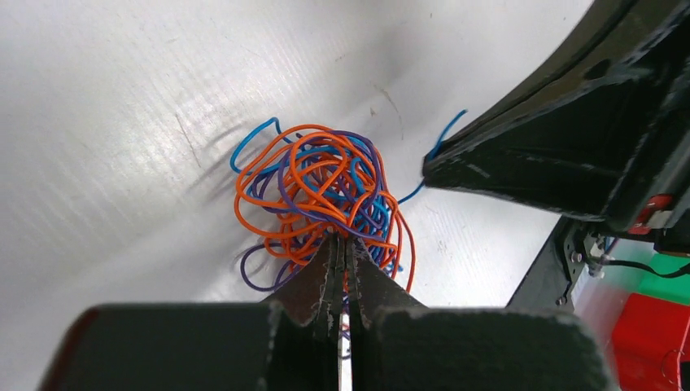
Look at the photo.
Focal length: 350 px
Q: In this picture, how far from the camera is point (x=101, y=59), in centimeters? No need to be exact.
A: 14 centimeters
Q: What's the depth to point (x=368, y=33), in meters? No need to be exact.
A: 0.22 meters
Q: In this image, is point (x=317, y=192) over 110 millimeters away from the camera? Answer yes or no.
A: yes
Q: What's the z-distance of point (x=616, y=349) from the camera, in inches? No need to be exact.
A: 22 inches
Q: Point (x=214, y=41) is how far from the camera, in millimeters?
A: 163 millimeters
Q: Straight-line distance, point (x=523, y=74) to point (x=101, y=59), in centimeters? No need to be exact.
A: 33 centimeters
